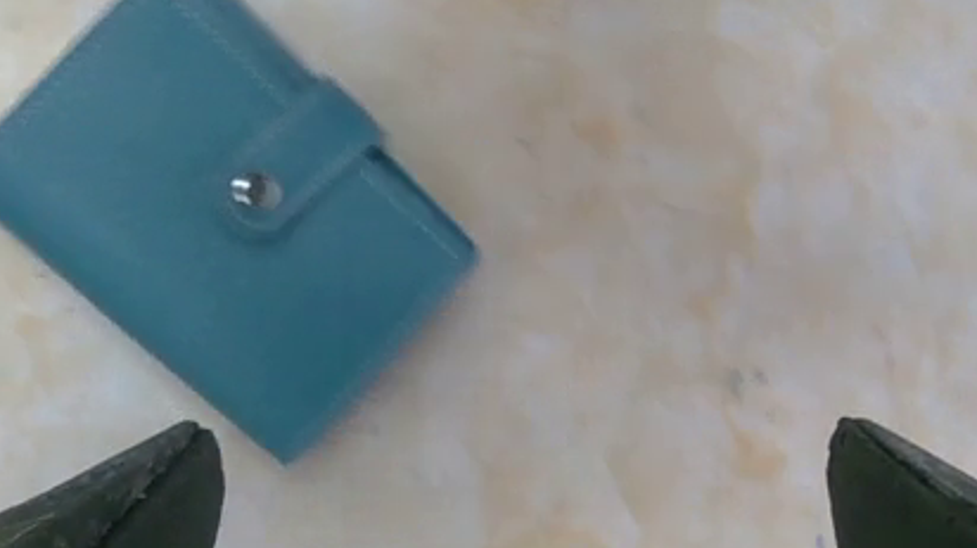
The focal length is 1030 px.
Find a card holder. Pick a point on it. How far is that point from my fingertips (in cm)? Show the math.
Where the fingertips would meet: at (523, 445), depth ≈ 14.9 cm
Card holder: at (190, 176), depth ≈ 24.3 cm
Forward = object depth − fingertip depth = 24.3 − 14.9 = 9.4 cm
Right of the fingertips ≈ -8.2 cm
Down from the fingertips ≈ -5.1 cm
Distance = √(forward² + right² + down²) = √(9.4² + (-8.2)² + (-5.1)²) = 13.5 cm
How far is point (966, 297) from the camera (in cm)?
34.1
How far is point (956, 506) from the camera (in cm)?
11.0
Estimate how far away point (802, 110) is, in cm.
31.6
